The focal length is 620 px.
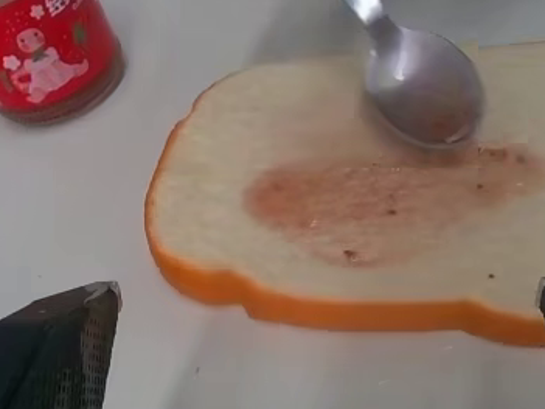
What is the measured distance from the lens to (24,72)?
0.230 metres

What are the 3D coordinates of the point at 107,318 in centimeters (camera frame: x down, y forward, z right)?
(1.8, 9.6, -2.6)

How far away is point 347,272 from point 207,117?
82mm

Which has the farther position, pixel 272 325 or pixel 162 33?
pixel 162 33

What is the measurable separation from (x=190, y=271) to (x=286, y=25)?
5.24 inches

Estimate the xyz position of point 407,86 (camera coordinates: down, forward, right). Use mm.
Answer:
(-32, 171, 37)

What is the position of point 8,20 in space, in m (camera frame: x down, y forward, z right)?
(-0.063, 0.216, -0.091)

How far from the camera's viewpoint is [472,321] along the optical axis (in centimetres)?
15.0

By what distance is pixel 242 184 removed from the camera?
19.2cm

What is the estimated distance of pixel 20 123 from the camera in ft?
0.841

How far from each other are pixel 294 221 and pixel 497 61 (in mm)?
90

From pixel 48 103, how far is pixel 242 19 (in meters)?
0.090

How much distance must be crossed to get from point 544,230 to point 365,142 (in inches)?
2.36

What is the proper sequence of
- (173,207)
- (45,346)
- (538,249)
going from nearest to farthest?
(45,346) → (538,249) → (173,207)

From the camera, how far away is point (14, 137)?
251 mm

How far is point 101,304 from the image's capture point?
0.093 metres

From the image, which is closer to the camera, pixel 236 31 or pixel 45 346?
pixel 45 346

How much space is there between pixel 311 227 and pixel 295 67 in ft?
0.241

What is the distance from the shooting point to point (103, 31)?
0.246 meters

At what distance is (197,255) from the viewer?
6.86 inches

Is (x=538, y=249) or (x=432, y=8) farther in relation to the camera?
(x=432, y=8)

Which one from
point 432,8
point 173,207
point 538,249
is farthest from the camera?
point 432,8

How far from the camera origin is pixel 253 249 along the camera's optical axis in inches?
6.85
